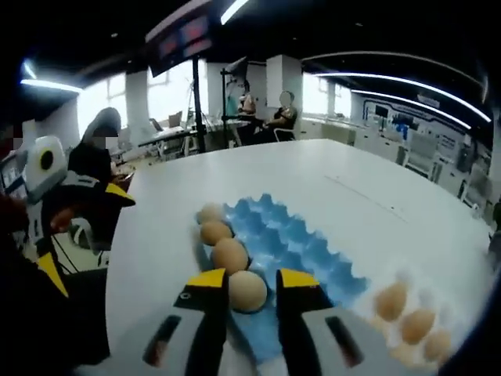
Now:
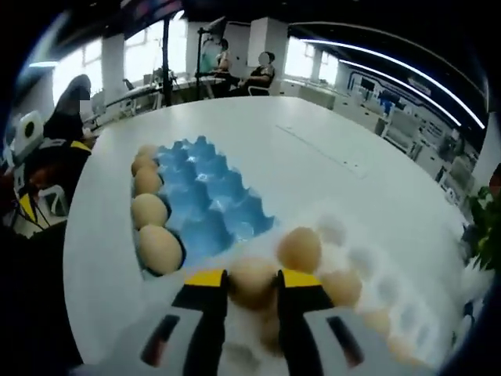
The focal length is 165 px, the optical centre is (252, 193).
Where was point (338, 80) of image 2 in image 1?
[353, 111]
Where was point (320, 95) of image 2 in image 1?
[341, 131]
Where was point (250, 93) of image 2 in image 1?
[276, 136]
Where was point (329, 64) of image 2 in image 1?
[342, 96]
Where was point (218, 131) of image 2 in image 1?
[272, 184]
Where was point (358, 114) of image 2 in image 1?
[379, 146]
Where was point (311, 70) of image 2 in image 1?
[327, 105]
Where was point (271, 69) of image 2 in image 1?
[293, 110]
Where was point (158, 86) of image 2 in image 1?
[192, 130]
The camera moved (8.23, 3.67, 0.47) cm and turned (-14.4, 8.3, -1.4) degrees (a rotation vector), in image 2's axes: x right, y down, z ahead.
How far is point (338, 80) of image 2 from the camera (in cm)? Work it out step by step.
Match in image 1: (353, 111)
Lens distortion: too large to triangulate
Depth by eye: about 478.1 cm
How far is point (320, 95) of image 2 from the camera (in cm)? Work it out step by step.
Match in image 1: (341, 131)
Lens distortion: too large to triangulate
Depth by eye: about 267.6 cm
